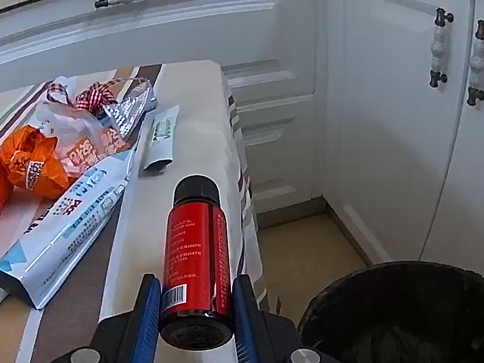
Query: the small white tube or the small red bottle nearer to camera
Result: The small red bottle.
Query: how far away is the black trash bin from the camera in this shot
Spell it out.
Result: Three hundred sixty-nine millimetres.
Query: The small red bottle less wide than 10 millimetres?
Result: No.
